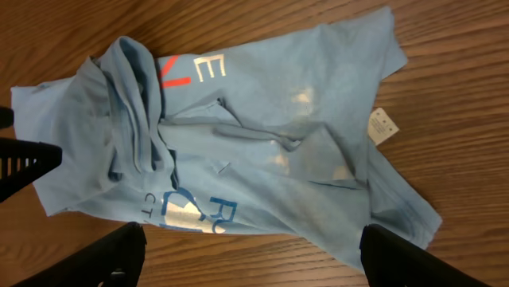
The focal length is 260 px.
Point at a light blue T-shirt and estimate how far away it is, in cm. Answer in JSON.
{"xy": [215, 143], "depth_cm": 24.7}
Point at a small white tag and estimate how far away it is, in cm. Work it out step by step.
Location: (382, 127)
Edges: (369, 134), (389, 118)
Size in pixels = sqrt((389 - 369)**2 + (134 - 118)**2) = 26 px
Actual size ~ 2.1 cm
Distance = focal length * actual size / size in pixels = 260 * 2.1 / 26 = 21.0 cm
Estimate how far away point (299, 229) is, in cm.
24.8
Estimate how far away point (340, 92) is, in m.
0.21
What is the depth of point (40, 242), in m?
0.41
